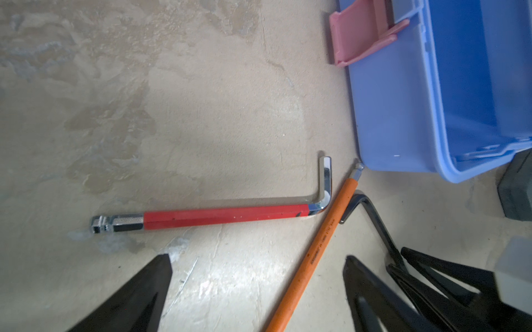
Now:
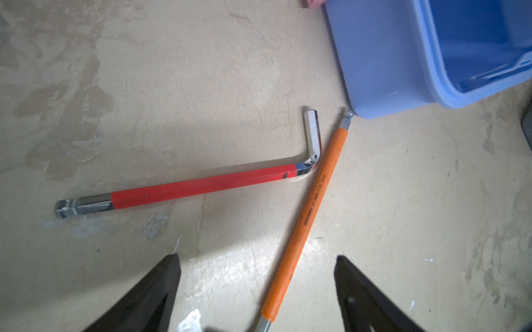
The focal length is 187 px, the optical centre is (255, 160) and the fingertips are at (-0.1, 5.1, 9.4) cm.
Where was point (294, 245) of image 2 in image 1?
[299, 282]
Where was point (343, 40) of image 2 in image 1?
[361, 99]
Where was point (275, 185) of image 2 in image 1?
[287, 221]
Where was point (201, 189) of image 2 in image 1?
[223, 219]
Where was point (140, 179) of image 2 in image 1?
[168, 201]
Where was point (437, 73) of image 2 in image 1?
[442, 152]
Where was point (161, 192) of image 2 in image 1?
[188, 218]
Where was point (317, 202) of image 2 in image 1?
[324, 243]
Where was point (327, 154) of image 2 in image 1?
[337, 200]
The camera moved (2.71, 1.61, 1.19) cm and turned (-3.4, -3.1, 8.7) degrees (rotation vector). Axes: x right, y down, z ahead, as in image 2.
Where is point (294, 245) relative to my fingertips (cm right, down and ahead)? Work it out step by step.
Same point in image 1: (299, 282)
Lens distortion: small
Corrected for the turn = (299, 282) rotated by (3.4, 3.1, -8.7) degrees = (325, 260)
Parallax in x = 325 - 294 = 31 px
Pixels from centre = 325 - 255 = 70 px
Depth = (focal length × move right - pixels from centre × move ahead) / parallax = (187 × 2.71 - 70 × 1.19) / 31 = (506.77 - 83.3) / 31 = 423.47 / 31 = 13.7 cm
Right of the camera ≈ 2.9 cm
Down from the camera ≈ 5.9 cm
From the fingertips = (right, down, depth) - fingertips = (2.9, 5.9, 13.7) - (-0.1, 5.1, 9.4) = (3.0, 0.8, 4.3) cm
Would the fingertips close on that exact spot? no
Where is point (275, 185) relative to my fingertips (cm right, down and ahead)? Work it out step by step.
Same point in image 1: (287, 221)
Lens distortion: small
Corrected for the turn = (287, 221) rotated by (3.4, 3.1, -8.7) degrees = (305, 203)
Parallax in x = 305 - 275 = 30 px
Pixels from centre = 305 - 255 = 50 px
Depth = (focal length × move right - pixels from centre × move ahead) / parallax = (187 × 2.71 - 50 × 1.19) / 30 = (506.77 - 59.5) / 30 = 447.27 / 30 = 14.9 cm
Right of the camera ≈ 1.6 cm
Down from the camera ≈ 1.8 cm
From the fingertips = (right, down, depth) - fingertips = (1.6, 1.8, 14.9) - (-0.1, 5.1, 9.4) = (1.7, -3.3, 5.5) cm
Would the fingertips close on that exact spot? no
